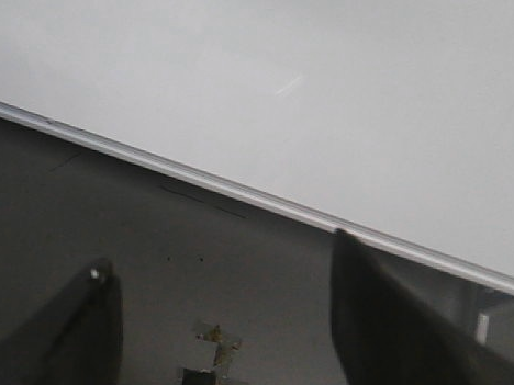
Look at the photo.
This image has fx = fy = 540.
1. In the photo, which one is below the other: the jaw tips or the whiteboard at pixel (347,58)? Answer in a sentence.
The jaw tips appear below the whiteboard at pixel (347,58) in the photo.
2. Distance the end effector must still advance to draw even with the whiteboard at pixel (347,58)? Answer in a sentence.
Only counting the approach direction, the whiteboard is forward of the fingertip plane by 27 cm.
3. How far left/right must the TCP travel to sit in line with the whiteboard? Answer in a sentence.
For the fingers to line up with the whiteboard, the hand should shift 8 cm to the right.
